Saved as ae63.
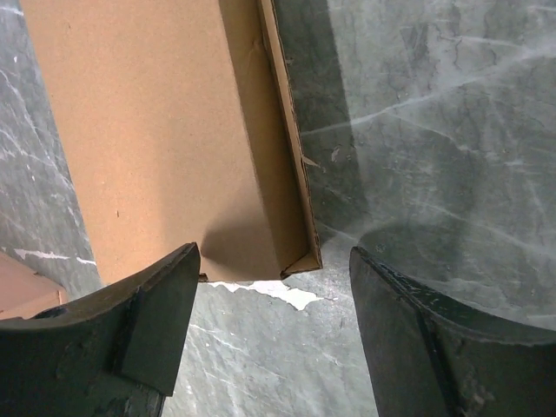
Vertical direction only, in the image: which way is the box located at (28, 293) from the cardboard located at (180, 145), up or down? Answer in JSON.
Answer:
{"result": "down"}
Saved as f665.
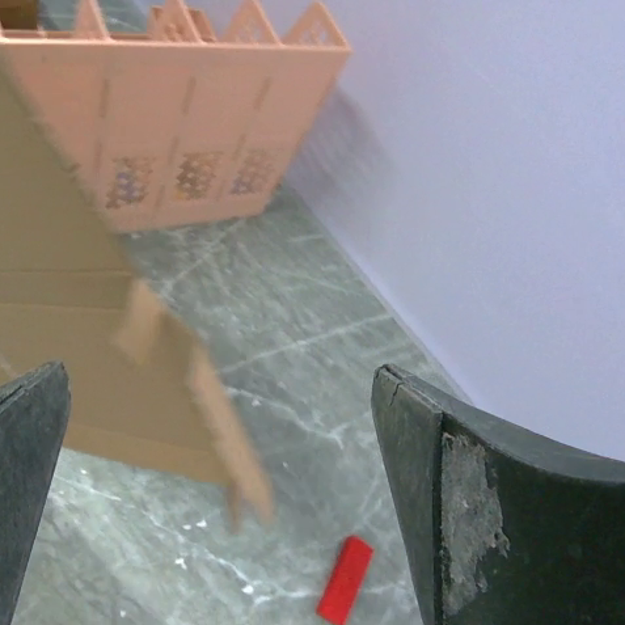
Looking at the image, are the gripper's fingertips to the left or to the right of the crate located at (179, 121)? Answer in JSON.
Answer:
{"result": "right"}
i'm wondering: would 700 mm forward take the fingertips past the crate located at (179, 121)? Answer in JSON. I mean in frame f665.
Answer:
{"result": true}
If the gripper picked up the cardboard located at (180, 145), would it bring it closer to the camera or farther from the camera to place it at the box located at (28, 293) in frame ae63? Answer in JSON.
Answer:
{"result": "farther"}
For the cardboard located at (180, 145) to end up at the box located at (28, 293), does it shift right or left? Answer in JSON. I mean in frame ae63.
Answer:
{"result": "left"}
